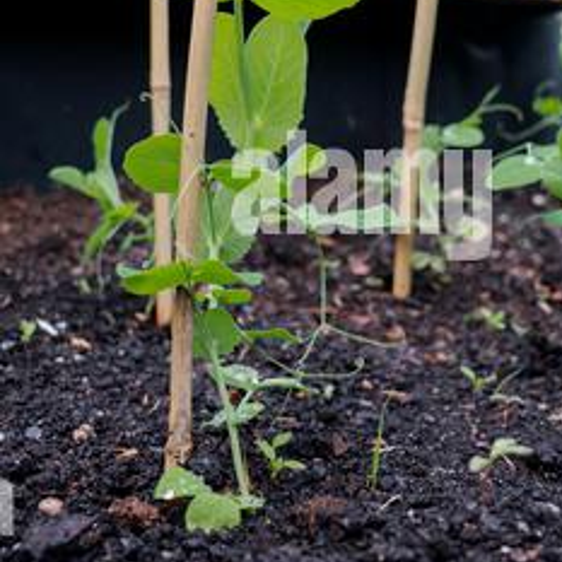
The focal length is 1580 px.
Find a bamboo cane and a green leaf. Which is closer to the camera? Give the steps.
Bamboo cane: pixel (160, 68), depth: about 70.2 cm
Green leaf: pixel (230, 83), depth: about 56.9 cm
Depths: 56.9 < 70.2
Closer to the camera: green leaf
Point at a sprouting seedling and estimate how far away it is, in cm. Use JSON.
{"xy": [247, 172], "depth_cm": 52.9}
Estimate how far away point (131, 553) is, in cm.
54.2
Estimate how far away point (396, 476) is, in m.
0.608
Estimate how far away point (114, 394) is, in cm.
67.3
